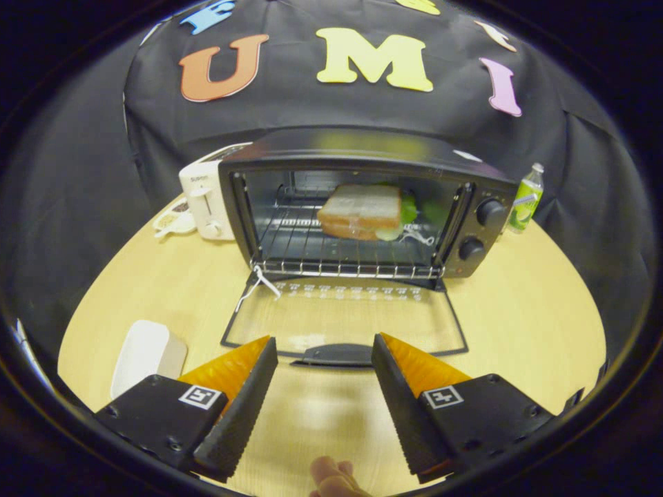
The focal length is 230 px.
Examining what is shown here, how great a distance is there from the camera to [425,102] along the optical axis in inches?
18.79

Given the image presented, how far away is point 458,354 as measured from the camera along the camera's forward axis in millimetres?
214

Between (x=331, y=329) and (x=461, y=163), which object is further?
(x=331, y=329)

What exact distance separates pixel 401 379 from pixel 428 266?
0.22m

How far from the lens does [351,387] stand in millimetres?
190

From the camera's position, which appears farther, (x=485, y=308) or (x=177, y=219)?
(x=177, y=219)

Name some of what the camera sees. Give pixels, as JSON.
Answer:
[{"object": "glass door", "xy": [345, 314]}]

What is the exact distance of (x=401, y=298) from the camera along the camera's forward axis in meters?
0.29

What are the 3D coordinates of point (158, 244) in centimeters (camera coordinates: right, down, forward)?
(-36.3, -1.4, 37.5)

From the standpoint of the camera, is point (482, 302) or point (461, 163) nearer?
point (461, 163)

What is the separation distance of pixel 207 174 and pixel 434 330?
0.40 m

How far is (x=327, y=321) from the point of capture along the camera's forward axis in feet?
0.85

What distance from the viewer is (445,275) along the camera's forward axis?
28.3 cm

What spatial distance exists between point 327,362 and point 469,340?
183mm

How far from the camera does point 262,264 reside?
0.28m

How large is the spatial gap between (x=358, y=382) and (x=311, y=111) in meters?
0.67

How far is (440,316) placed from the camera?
0.26 m

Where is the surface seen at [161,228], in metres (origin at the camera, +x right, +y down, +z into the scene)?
(-0.377, -0.057, 0.400)
